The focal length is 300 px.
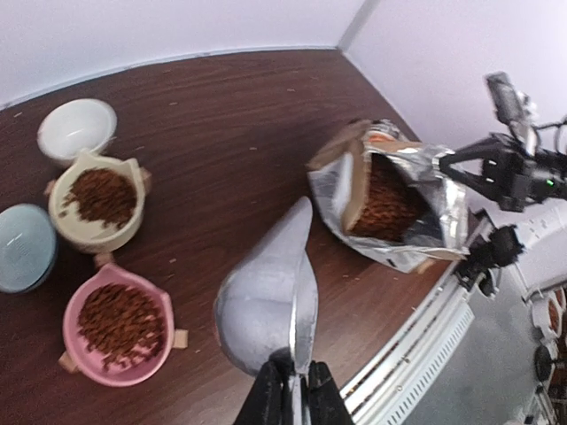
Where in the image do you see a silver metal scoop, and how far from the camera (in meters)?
(266,305), 0.095 meters

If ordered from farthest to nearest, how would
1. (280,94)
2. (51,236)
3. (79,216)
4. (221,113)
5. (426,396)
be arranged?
(280,94) → (221,113) → (426,396) → (79,216) → (51,236)

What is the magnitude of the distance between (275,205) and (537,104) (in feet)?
2.322

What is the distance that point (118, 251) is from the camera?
1.165 feet

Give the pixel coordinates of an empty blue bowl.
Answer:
(22, 248)

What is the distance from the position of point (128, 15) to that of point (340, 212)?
1.753 ft

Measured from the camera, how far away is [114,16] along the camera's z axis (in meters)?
0.397

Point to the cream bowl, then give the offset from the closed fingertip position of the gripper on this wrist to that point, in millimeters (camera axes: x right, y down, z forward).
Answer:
[99,195], offset (-254, -88, 245)

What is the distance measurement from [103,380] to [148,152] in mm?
342

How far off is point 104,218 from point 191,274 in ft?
0.466

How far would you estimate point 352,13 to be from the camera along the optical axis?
0.769 meters

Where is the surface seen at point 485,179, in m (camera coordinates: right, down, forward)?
(0.221, -0.048, 0.290)

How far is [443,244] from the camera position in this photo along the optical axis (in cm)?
32.6

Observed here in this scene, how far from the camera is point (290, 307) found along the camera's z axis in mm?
93

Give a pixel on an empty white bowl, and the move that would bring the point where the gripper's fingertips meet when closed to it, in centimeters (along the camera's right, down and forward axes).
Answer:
(78, 128), offset (-33.4, -19.8, 27.6)

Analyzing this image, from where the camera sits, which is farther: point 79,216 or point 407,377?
point 407,377

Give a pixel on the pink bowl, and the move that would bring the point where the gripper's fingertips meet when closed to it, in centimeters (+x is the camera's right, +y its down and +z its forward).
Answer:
(120,320), offset (-19.4, 5.9, 19.2)

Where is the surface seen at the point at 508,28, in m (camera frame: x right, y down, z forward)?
(0.548, -0.488, 0.506)

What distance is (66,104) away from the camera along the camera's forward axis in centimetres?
34.3

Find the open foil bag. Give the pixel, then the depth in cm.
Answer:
(390,190), 39.1 cm

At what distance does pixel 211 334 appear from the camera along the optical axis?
14.21 inches

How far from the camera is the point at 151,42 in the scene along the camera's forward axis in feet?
1.647

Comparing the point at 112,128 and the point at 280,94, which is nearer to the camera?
the point at 112,128
